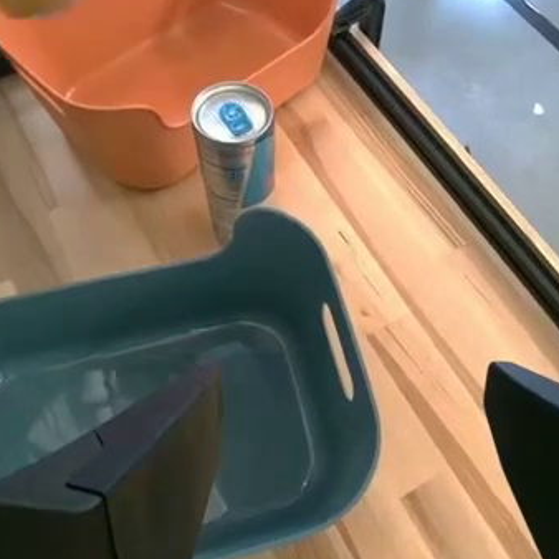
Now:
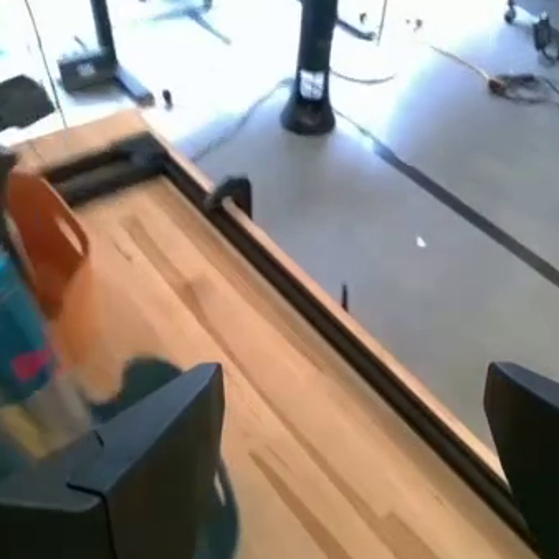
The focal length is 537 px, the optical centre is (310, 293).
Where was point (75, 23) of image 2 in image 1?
out of view
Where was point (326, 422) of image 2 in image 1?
[457, 309]
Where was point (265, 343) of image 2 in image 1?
[390, 206]
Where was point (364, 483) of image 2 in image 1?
hidden
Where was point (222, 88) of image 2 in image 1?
out of view
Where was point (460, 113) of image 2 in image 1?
out of view
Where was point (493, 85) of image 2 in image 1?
out of view
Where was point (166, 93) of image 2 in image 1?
out of view
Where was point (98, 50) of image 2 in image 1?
out of view
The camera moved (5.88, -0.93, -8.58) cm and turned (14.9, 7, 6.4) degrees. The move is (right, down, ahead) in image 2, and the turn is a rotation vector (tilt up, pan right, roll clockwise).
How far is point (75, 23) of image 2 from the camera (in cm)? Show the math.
In image 1: out of view, so can't triangulate
Depth by eye ≈ 263.1 cm
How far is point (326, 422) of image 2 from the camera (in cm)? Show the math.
In image 1: (457, 309)
Lens distortion: small
Without the rotation = (457, 309) rotated by (-14.9, -7, -6.4) degrees = (401, 437)
Shift in x = 401 − 326 = 75 px
Pixels from centre = 401 − 310 = 91 px
Depth = (focal length × move right − pixels from centre × move ahead) ÷ shift = (537 × 5.88 − 91 × (-8.58)) ÷ 75 = (3157.56 − (-780.78)) ÷ 75 = 3938.34 ÷ 75 = 52.5 cm
